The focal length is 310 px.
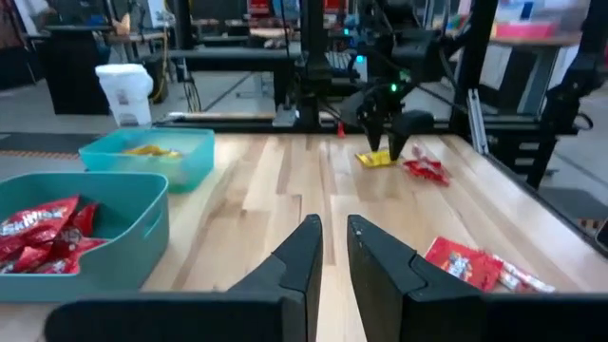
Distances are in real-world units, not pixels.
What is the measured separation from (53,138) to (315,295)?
156.38 inches

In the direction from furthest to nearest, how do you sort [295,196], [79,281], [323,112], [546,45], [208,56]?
[546,45] > [208,56] > [323,112] > [295,196] > [79,281]

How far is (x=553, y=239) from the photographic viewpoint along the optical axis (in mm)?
388

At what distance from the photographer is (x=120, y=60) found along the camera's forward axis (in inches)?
151.74

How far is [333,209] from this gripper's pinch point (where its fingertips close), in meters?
0.345

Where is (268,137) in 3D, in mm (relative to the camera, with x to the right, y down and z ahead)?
(-90, -86, 721)

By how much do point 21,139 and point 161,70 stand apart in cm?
164.5

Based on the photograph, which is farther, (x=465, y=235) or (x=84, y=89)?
(x=84, y=89)

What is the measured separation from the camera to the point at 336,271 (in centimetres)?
34.2

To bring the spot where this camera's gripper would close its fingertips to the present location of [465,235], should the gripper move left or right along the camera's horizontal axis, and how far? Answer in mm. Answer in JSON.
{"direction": "right", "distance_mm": 196}

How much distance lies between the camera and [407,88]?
0.497 metres

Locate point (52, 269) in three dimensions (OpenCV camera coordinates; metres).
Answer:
(-0.260, 0.098, 0.312)

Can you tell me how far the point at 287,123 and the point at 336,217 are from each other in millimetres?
373

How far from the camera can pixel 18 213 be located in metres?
0.346

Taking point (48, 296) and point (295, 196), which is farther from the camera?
point (295, 196)

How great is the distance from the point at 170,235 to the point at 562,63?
129.66 inches

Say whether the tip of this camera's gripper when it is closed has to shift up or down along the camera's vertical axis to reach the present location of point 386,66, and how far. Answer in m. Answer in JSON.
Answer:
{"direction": "up", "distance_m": 0.192}

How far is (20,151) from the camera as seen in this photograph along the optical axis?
2.796m

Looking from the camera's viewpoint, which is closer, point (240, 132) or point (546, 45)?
point (240, 132)

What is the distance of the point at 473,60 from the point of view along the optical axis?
0.656m

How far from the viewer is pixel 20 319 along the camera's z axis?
0.286 metres

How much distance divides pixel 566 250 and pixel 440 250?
15.9 cm

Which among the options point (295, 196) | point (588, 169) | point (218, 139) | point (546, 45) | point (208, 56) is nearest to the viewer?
point (295, 196)

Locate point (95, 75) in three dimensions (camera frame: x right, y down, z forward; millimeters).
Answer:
(-2434, -1134, 3511)

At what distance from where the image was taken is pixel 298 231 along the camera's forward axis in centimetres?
9.1

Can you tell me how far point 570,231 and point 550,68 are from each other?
2.167 meters

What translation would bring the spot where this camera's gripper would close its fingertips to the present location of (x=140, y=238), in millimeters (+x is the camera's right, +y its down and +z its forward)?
(-173, 44, 189)
